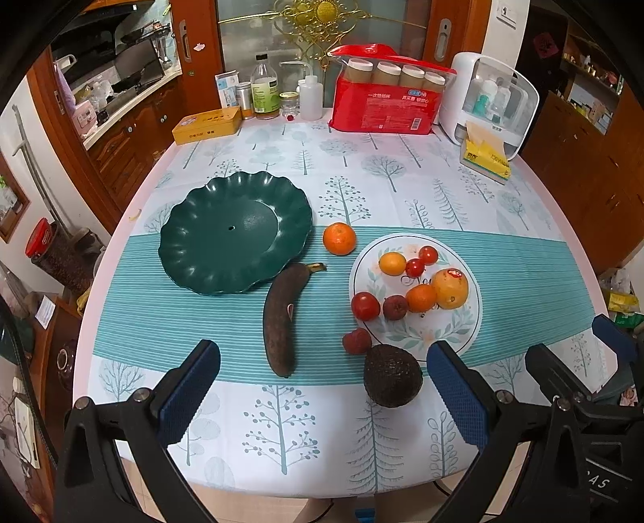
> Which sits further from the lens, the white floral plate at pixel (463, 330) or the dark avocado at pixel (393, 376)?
the white floral plate
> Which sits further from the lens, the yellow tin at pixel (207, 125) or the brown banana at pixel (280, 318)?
the yellow tin
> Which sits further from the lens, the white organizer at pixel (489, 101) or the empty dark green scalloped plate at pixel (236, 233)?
the white organizer
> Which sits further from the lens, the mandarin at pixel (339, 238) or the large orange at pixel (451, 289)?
the mandarin
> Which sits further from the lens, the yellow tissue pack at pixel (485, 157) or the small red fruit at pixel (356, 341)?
the yellow tissue pack
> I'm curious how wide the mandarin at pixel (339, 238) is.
roughly 1.8 in
